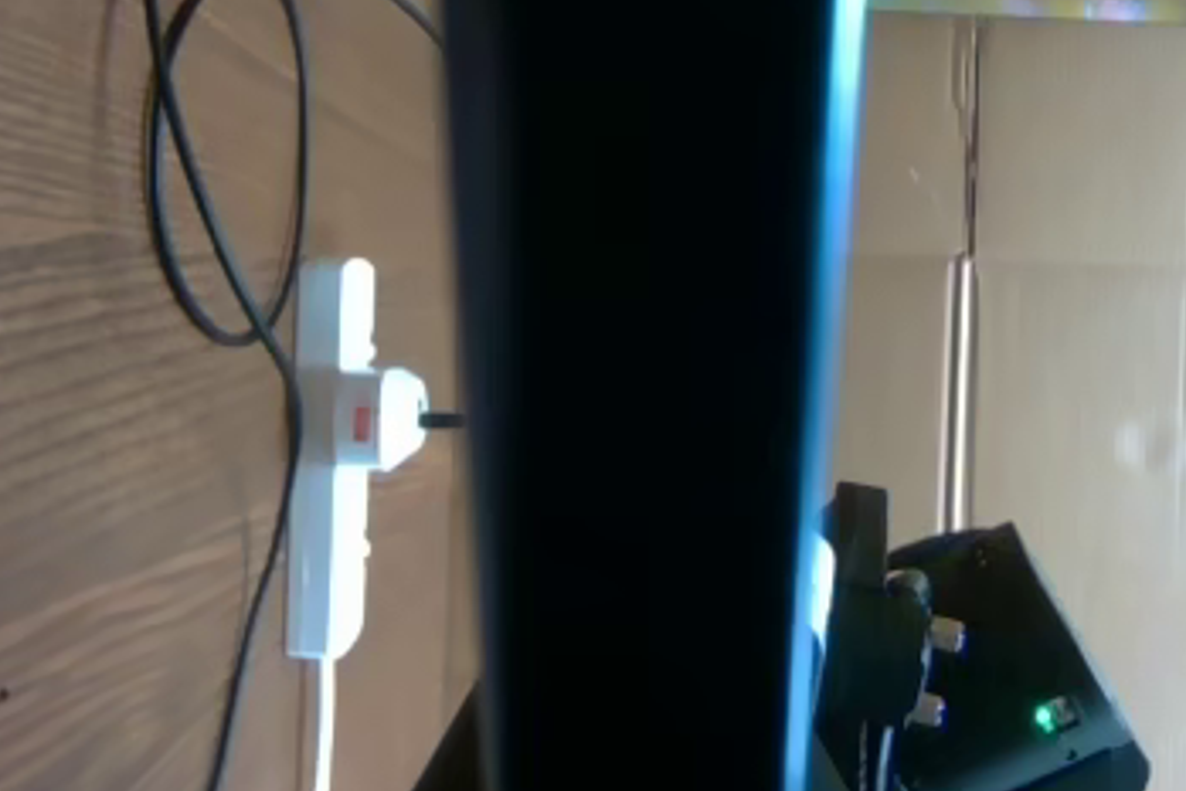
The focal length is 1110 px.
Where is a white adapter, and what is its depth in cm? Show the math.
Location: (365, 405)
Edge pixels: (346, 651), (367, 261)
Size in pixels = sqrt((367 - 346)^2 + (651 - 261)^2) = 391 px
Physical size ≈ 20.7 cm
Depth = focal length * physical size / size in pixels = 1110 * 20.7 / 391 = 58.8 cm
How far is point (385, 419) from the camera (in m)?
0.55
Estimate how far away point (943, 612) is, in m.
0.26
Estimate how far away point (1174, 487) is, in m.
0.94
